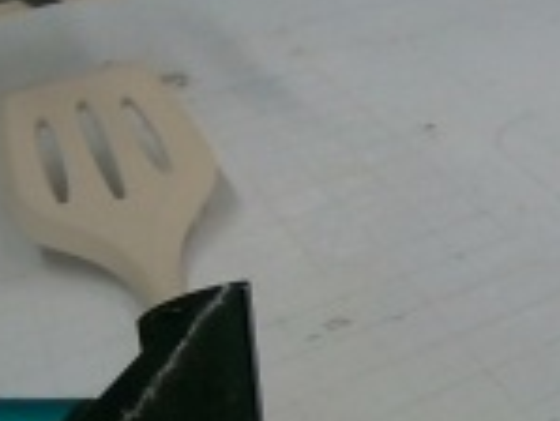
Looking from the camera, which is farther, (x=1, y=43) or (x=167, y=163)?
(x=1, y=43)

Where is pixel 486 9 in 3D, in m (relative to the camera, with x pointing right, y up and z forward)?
(0.131, 0.127, 0.516)

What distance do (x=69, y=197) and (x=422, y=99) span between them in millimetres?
179

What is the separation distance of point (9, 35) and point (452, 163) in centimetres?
33.4

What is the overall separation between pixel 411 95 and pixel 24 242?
0.194 m

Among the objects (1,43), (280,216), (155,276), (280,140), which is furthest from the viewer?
(1,43)

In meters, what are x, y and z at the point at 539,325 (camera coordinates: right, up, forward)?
(0.085, -0.037, 0.258)

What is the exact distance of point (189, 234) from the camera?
13.36 inches

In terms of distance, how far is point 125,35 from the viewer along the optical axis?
0.550m

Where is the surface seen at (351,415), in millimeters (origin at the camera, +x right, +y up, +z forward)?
(21, -61, 239)

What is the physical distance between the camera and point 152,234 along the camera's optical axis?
31.6cm

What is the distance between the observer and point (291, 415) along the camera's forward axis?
0.244 metres

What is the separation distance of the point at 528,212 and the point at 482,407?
109 mm

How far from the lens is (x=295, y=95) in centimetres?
44.1

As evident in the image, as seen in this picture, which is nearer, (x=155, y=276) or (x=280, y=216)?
(x=155, y=276)

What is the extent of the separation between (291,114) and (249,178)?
0.062 m

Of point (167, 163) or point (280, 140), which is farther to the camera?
point (280, 140)

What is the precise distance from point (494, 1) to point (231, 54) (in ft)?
0.565

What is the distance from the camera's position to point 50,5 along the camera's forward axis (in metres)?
0.622

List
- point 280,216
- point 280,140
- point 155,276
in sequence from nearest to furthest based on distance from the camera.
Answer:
point 155,276 < point 280,216 < point 280,140

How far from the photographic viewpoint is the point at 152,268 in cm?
30.6

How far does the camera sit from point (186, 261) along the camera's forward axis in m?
0.324

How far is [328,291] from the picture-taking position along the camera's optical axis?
0.292 meters
